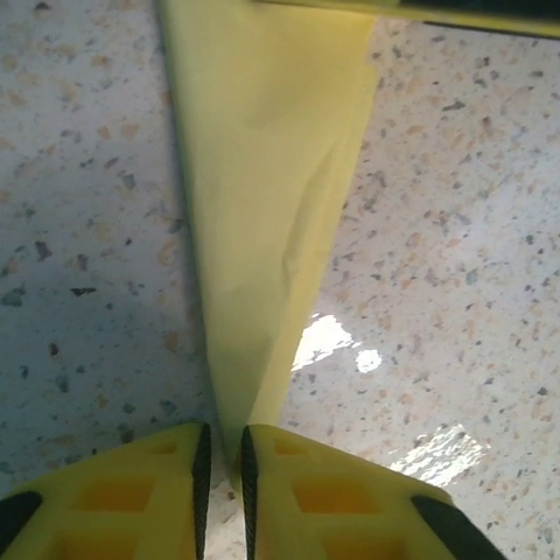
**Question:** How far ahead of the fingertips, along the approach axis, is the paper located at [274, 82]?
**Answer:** 1.0 in

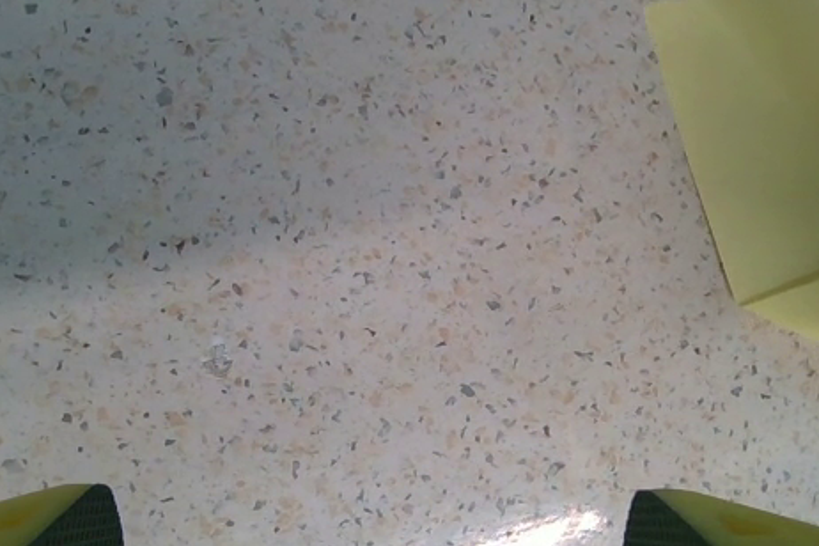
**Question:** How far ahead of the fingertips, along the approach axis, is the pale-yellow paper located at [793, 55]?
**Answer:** 6.6 in

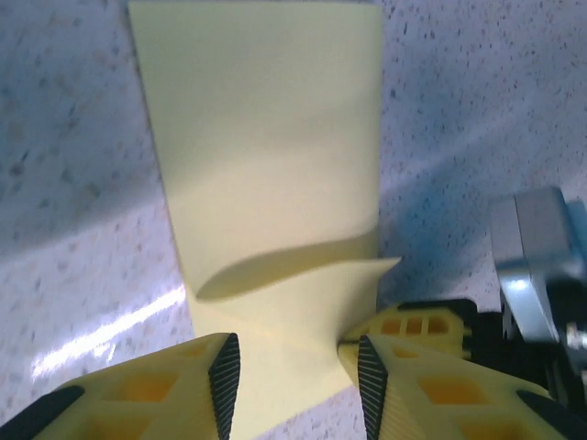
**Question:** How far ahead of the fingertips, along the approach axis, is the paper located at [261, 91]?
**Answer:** 2.9 in

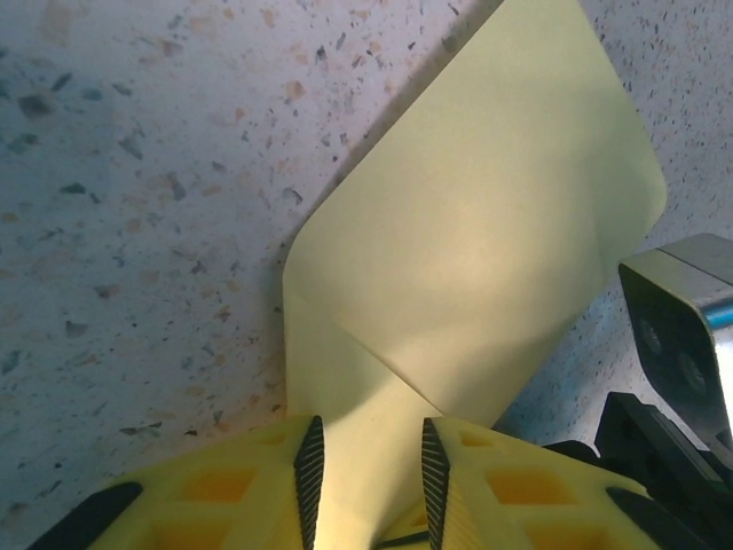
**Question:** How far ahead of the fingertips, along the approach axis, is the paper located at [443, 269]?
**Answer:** 1.5 in

